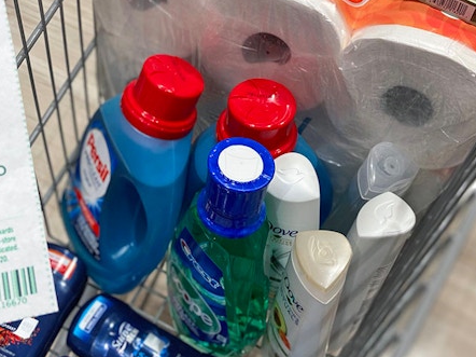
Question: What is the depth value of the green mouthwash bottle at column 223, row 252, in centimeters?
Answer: 85.6 centimeters.

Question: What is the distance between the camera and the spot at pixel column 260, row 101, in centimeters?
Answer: That's 84.1 centimeters.

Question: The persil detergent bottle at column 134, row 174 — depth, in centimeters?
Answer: Estimated at 91.0 centimeters.

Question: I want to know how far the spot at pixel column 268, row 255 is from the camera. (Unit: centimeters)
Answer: 87.5 centimeters from the camera.

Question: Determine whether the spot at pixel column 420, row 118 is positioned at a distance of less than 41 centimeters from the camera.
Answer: no

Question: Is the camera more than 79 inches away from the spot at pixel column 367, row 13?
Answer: no

